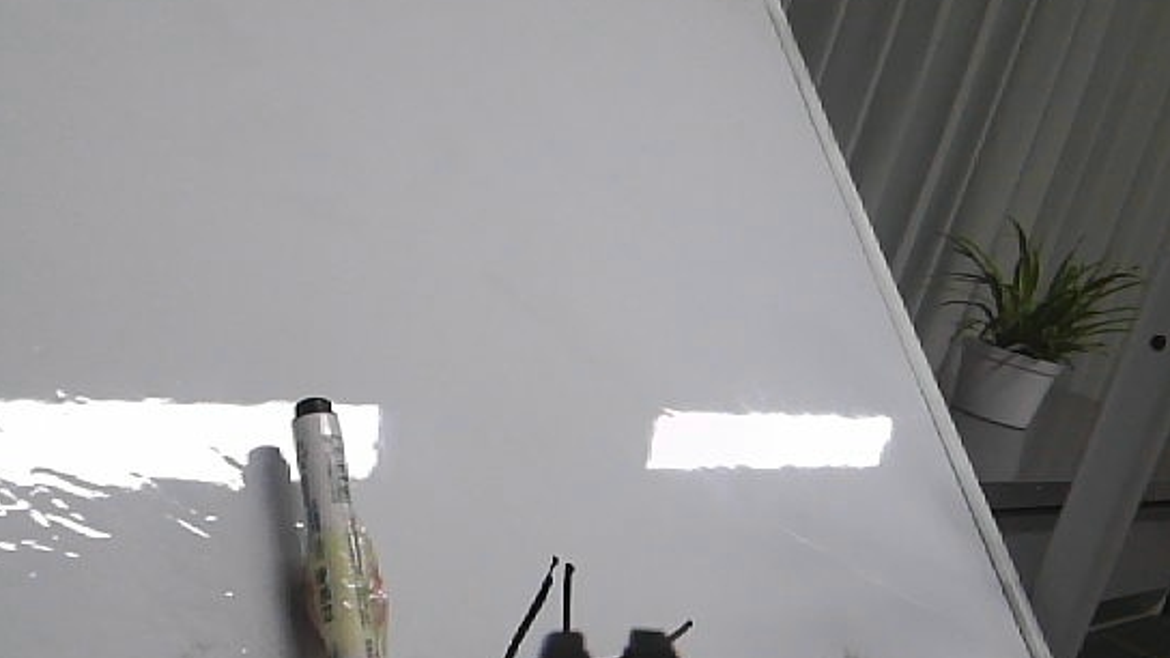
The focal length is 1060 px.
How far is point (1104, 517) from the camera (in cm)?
64.8
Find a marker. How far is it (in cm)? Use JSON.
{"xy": [345, 588], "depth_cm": 34.5}
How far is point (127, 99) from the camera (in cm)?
40.1
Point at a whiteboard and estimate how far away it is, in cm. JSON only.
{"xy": [512, 201], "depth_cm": 51.8}
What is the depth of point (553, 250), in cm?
52.1
